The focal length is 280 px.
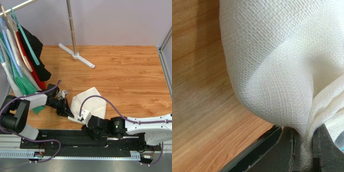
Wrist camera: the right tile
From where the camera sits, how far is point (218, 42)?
0.357 feet

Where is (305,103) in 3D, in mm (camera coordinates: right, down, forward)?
(21, 8, 121)

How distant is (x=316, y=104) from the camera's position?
0.134 meters

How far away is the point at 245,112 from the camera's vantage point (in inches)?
6.57

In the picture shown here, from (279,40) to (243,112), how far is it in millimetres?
73

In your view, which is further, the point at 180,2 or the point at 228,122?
the point at 228,122

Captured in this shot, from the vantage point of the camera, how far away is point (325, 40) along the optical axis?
13.6 centimetres

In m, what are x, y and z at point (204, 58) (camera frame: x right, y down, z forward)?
(-0.020, -0.010, 0.109)

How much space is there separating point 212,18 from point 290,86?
0.041m

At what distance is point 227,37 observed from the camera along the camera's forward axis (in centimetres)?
9.9

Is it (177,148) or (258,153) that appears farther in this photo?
(258,153)

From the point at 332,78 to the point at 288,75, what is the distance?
0.138ft

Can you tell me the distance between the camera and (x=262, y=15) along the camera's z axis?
9.3 centimetres

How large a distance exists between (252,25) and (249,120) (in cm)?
9.4

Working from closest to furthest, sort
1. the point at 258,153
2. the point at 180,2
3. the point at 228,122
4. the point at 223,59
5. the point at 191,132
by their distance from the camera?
the point at 180,2, the point at 223,59, the point at 191,132, the point at 228,122, the point at 258,153

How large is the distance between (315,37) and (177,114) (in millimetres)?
71

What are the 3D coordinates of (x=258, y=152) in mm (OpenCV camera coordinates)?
(1, 59, 248)

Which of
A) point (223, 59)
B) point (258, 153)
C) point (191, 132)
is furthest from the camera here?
point (258, 153)

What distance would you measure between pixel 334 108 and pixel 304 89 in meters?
0.028

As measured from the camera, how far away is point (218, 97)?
5.30 inches

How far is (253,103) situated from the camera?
0.116 m

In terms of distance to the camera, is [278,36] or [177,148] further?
[177,148]

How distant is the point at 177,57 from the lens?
10.0cm
